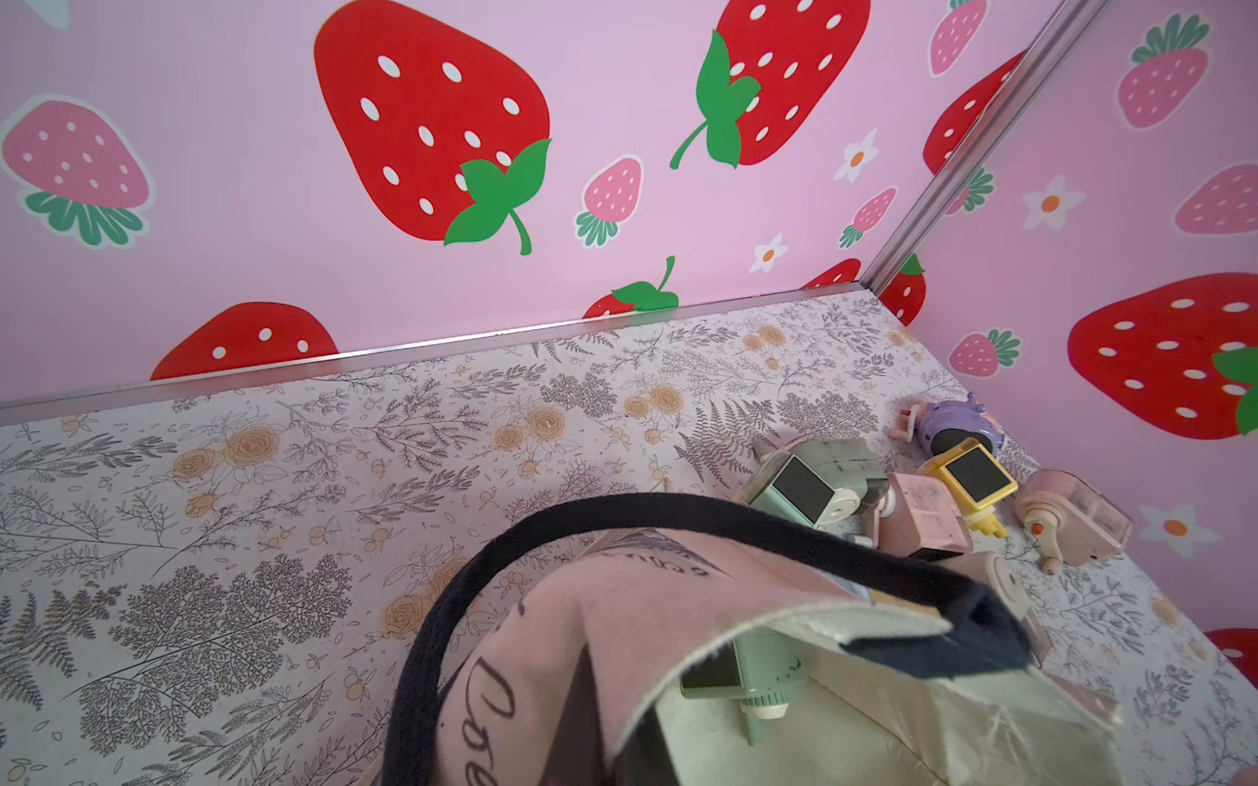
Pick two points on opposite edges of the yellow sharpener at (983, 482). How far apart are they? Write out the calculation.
True span ≈ 5.4 cm
Edges: (958, 506), (1001, 467)
Span in pixels = √((1001 - 958)² + (506 - 467)²) = 58 px
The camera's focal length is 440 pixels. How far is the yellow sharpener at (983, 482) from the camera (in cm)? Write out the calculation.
Depth = focal length · true span / span in pixels = 440 · 5.4 / 58 = 41.0 cm
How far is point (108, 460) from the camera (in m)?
0.351
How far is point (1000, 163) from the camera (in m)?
0.594
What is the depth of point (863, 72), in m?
0.460
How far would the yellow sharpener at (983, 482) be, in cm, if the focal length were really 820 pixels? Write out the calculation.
Depth = focal length · true span / span in pixels = 820 · 5.4 / 58 = 76.3 cm
